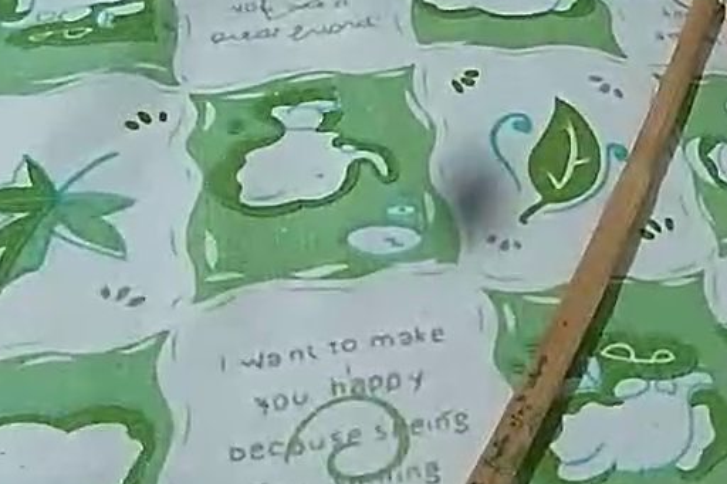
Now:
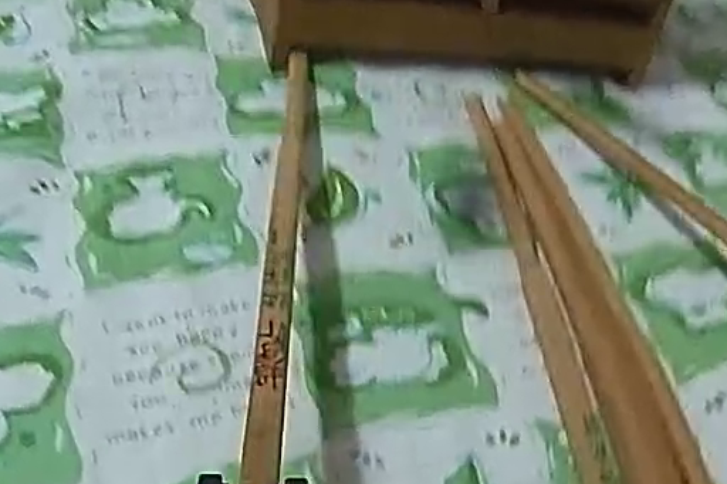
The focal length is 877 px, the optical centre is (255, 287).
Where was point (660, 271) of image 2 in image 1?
out of view
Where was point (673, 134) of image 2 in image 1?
out of view
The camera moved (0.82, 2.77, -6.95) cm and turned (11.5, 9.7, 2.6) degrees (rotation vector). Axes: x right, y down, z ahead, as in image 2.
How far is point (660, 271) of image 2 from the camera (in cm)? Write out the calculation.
Match in image 1: out of view, so can't triangulate
Depth ≈ 22.4 cm
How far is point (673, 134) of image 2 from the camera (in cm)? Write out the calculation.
Match in image 1: out of view, so can't triangulate
Depth ≈ 27.2 cm
